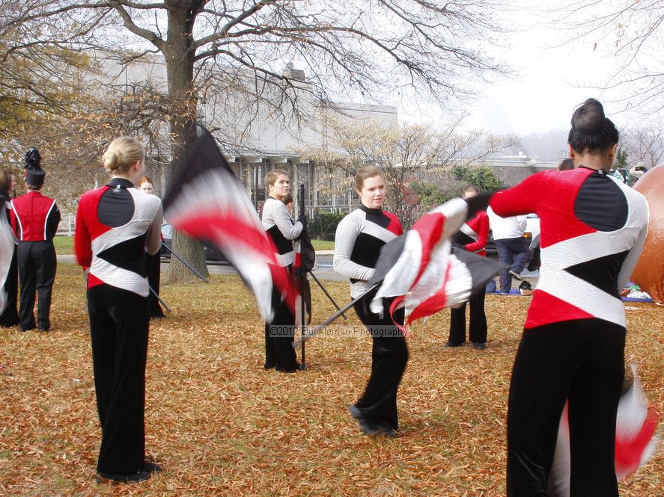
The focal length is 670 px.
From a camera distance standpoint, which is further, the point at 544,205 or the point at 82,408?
the point at 82,408

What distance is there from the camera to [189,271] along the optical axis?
15.8 m

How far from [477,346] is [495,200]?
536 cm

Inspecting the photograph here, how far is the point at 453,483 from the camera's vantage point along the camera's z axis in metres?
4.06

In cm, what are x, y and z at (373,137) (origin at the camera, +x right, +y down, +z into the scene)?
(178, -471, 2864)

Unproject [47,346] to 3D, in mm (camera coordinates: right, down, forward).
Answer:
(-3464, 1195, 8260)

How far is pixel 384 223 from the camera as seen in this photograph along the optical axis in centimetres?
491

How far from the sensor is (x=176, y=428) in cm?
517

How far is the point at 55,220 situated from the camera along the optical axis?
9.08m

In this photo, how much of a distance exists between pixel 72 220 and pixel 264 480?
109 ft

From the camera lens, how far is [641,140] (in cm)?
2846

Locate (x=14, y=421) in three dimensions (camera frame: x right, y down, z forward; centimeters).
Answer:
(-249, 136, 533)

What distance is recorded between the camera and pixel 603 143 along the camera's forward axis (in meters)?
2.87

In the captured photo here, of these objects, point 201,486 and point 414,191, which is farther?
point 414,191

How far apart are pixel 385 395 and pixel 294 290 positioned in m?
1.40

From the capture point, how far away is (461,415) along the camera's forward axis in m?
5.45

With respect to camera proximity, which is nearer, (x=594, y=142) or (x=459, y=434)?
(x=594, y=142)

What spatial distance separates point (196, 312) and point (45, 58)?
10.0 metres

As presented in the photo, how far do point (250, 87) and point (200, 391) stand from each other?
1437 cm

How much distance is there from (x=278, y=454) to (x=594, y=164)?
288 centimetres

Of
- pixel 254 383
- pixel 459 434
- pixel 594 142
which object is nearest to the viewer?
pixel 594 142

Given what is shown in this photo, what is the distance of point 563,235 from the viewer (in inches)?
111

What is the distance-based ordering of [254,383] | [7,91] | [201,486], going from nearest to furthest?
[201,486] → [254,383] → [7,91]
